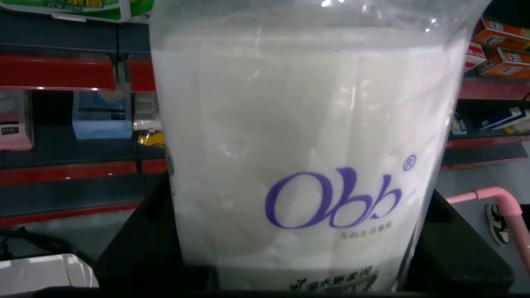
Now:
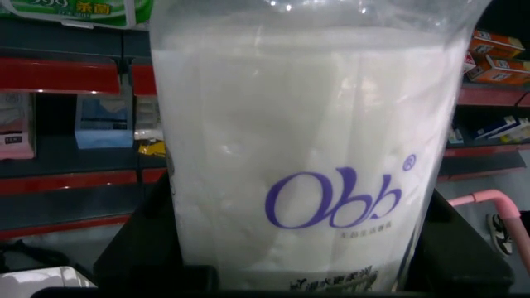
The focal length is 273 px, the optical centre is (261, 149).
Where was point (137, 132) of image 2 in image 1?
[135, 123]
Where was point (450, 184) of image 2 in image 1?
[451, 173]
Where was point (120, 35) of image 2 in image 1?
[115, 28]
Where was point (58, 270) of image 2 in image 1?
[61, 257]
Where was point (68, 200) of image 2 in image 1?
[68, 188]
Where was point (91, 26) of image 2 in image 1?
[84, 19]
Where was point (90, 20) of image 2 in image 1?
[83, 13]
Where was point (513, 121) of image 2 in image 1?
[519, 112]
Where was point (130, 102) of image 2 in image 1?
[128, 94]
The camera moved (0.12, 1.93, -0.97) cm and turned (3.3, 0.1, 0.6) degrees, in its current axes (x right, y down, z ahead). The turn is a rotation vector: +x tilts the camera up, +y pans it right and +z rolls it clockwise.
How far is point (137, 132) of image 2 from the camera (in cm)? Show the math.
Match in image 1: (135, 123)
Lens distortion: small
With the camera's turn undone = (135, 123) rotated by (-3.3, -0.1, -0.6) degrees = (135, 140)
Disparity in y = 140 - 132 = 8 px, too small to triangulate
Depth ≈ 66.6 cm
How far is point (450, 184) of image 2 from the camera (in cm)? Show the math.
Match in image 1: (451, 173)
Lens distortion: small
With the camera's turn undone = (451, 173) rotated by (-3.3, -0.1, -0.6) degrees = (452, 187)
Disparity in y = 187 - 184 = 3 px, too small to triangulate
Depth ≈ 162.3 cm
